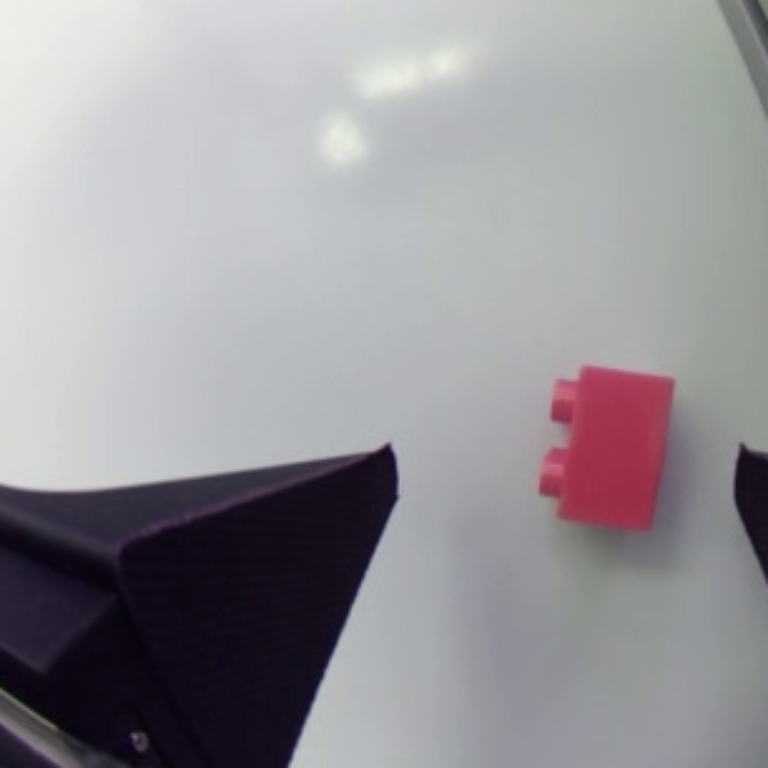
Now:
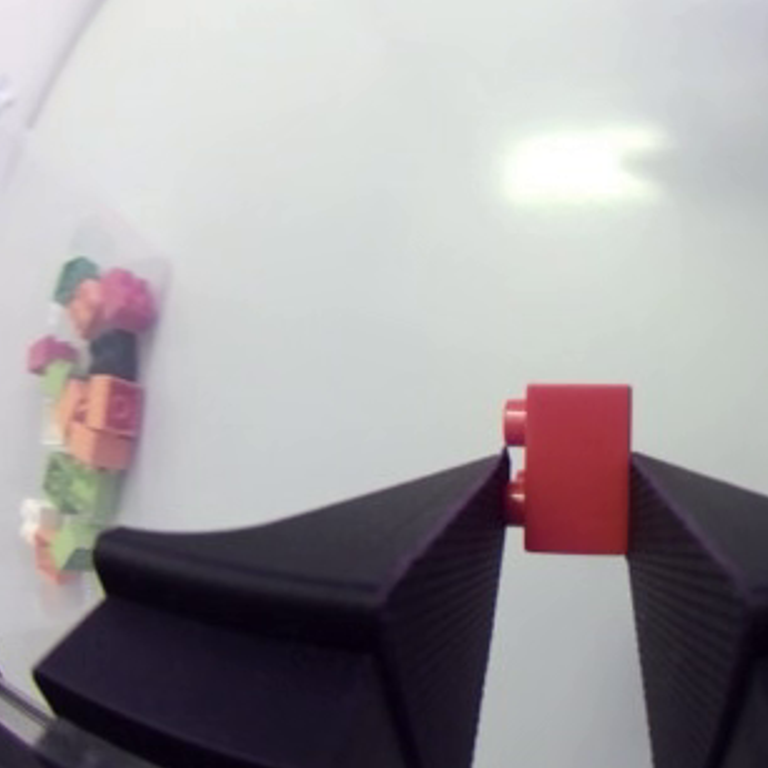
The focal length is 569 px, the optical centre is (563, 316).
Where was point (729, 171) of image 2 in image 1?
[372, 63]
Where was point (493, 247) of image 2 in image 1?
[110, 251]
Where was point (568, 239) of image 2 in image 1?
[178, 218]
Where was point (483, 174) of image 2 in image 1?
[103, 160]
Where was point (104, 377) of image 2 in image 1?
out of view
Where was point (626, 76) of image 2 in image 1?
out of view
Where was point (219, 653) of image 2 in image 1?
on the gripper
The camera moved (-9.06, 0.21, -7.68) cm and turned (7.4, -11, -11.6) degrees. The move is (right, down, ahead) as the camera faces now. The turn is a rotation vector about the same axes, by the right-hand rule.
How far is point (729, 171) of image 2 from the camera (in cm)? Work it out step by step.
Match in image 1: (372, 63)
Lens distortion: too large to triangulate
Estimated depth ≈ 25.4 cm
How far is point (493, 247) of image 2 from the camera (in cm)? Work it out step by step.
Match in image 1: (110, 251)
Lens distortion: too large to triangulate
Estimated depth ≈ 26.3 cm
